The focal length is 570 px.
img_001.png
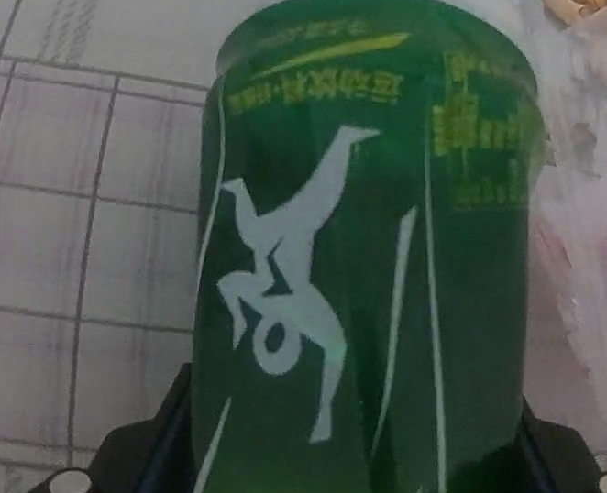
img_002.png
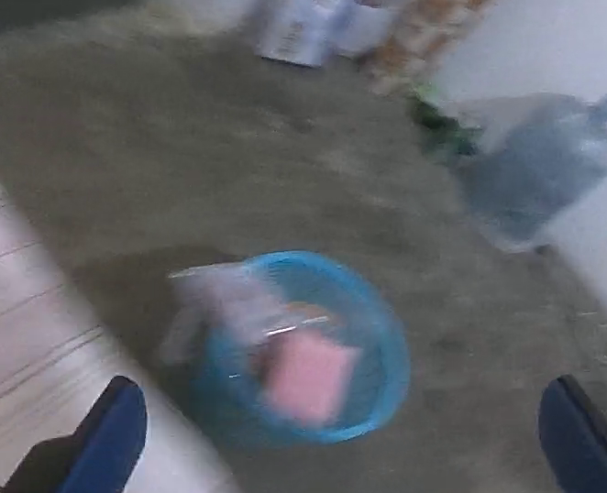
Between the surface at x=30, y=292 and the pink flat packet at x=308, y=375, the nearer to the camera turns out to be the surface at x=30, y=292.
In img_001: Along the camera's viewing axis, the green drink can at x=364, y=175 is 0.088 metres out.
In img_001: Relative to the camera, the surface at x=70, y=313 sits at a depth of 0.136 metres.
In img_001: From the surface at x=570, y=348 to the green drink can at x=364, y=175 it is 0.132 metres.
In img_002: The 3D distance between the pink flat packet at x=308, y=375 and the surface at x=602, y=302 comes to 1.233 metres.
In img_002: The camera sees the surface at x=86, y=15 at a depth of 1.095 metres.
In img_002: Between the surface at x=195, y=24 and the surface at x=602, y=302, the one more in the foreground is the surface at x=195, y=24.
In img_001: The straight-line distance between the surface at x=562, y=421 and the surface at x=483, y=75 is 0.129 metres.
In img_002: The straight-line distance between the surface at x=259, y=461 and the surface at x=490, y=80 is 1.187 metres.
